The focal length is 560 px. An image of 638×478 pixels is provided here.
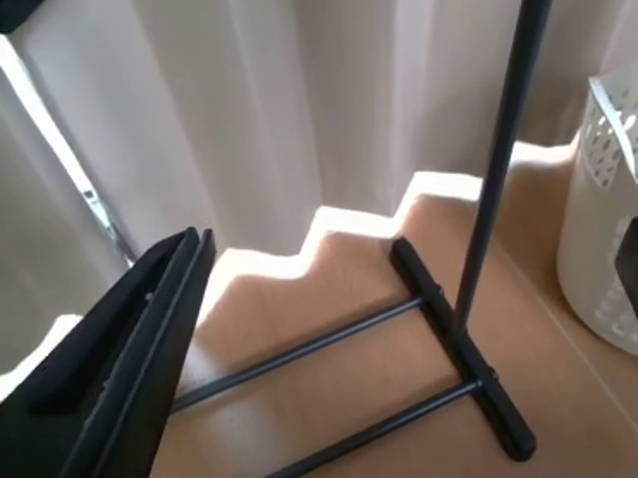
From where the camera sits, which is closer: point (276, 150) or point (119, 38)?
point (119, 38)

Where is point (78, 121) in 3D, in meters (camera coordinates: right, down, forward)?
(-0.242, -0.119, 0.605)

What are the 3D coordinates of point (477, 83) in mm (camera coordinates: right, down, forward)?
(252, -249, 893)

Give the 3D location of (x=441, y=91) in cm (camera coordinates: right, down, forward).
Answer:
(20.0, -24.1, 92.1)

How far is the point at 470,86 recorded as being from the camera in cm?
90.2

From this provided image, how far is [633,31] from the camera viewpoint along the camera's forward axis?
92.9 centimetres

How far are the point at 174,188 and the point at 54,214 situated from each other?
0.522 feet

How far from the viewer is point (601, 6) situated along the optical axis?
0.848 metres

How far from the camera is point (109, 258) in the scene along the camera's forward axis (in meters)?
0.790

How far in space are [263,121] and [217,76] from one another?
0.083m

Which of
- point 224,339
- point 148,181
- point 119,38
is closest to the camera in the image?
point 119,38

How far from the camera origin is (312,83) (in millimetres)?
802

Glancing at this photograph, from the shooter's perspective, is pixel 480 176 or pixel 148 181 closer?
pixel 148 181

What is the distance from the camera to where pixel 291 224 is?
3.042ft

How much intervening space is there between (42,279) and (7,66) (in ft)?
1.246

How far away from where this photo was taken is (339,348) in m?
0.903

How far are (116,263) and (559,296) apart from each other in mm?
697

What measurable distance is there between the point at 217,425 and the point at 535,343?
1.677ft

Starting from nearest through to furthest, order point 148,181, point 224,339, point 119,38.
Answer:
point 119,38, point 148,181, point 224,339

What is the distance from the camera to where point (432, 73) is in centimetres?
89.3

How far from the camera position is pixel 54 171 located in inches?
25.59

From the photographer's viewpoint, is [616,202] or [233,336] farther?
[233,336]

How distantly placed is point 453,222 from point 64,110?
26.89 inches
